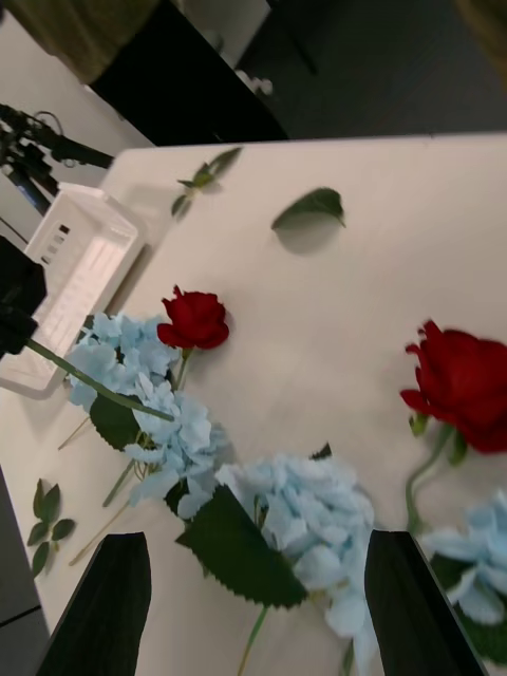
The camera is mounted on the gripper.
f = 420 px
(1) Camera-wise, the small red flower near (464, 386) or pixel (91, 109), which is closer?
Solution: Comparing the small red flower near (464, 386) with pixel (91, 109), the nearer to the camera is the small red flower near (464, 386).
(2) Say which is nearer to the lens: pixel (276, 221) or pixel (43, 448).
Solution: Between pixel (276, 221) and pixel (43, 448), the lens is nearest to pixel (276, 221).
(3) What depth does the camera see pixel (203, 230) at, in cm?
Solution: The distance from the camera to pixel (203, 230) comes out to 65.3 cm.
